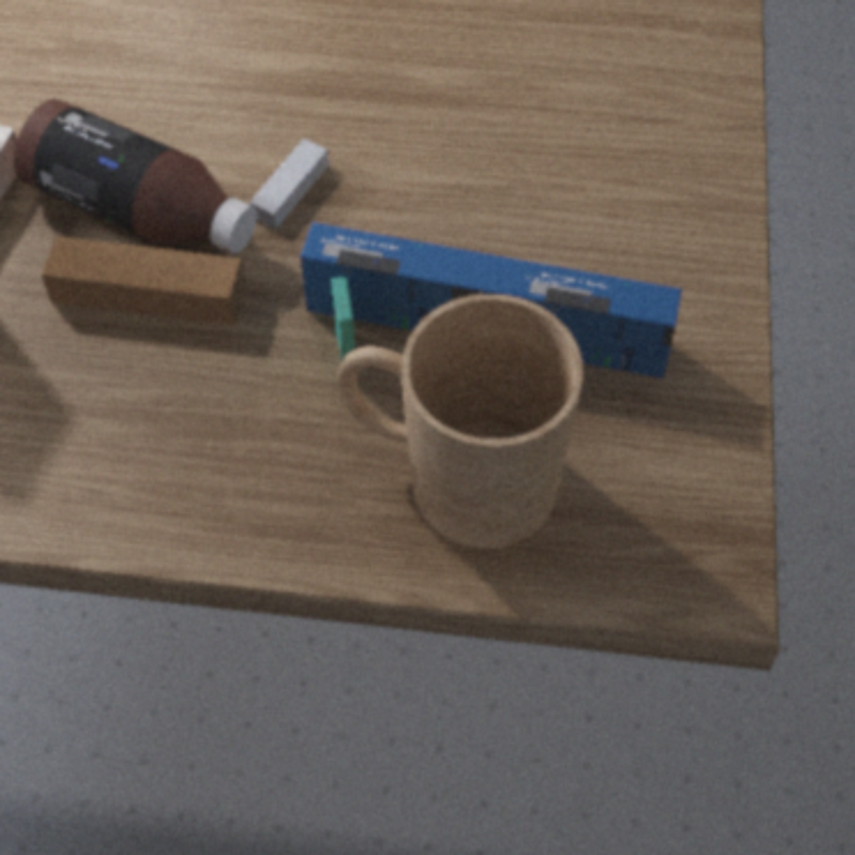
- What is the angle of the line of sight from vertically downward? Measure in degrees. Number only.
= 31
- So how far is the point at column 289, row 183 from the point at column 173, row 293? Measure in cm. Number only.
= 11
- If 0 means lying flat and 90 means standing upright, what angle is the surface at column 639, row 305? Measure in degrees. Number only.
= 1
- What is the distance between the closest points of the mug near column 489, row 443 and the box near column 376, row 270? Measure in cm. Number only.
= 5
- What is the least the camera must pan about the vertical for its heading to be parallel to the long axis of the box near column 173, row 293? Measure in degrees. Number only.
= 81
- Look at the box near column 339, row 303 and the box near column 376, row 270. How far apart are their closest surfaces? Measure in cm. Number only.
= 1
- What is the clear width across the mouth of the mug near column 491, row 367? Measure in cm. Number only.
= 8
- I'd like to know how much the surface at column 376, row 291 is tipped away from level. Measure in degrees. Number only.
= 90
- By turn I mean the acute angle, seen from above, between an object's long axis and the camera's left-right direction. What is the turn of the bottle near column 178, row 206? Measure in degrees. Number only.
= 29
